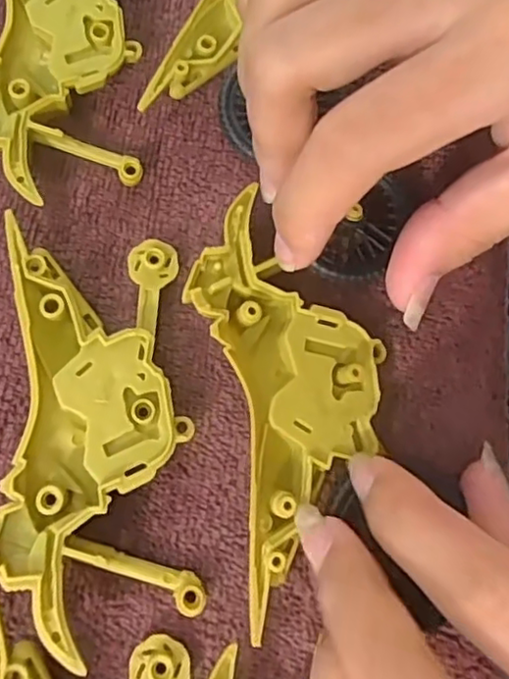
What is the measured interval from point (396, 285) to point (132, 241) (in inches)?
2.96

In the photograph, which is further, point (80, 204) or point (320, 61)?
point (80, 204)

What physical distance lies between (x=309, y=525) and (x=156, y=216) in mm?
92

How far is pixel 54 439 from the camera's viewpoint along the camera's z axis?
0.538ft

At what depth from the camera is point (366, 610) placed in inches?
5.15

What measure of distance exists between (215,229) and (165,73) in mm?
50

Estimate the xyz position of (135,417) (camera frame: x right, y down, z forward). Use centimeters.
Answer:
(-3.1, 1.9, 16.5)

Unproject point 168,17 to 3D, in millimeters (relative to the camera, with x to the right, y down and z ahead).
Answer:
(-28, -107, 192)

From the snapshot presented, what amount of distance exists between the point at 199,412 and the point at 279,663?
0.202 ft

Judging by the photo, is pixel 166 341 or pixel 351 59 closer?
pixel 351 59

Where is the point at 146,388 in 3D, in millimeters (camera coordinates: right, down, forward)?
(-29, 12, 167)

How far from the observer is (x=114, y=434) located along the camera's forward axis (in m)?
0.163

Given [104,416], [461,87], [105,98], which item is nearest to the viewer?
[461,87]

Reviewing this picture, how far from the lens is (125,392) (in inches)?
6.51

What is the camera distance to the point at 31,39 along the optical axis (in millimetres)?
175

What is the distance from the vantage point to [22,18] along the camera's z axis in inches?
6.81

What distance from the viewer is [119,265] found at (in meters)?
0.178

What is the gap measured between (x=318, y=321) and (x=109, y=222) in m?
0.067

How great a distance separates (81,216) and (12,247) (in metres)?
0.024

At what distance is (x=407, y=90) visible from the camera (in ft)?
0.407

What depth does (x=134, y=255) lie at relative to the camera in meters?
0.176

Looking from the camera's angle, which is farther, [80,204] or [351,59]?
[80,204]

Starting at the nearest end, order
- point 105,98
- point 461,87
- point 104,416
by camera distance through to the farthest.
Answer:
point 461,87, point 104,416, point 105,98
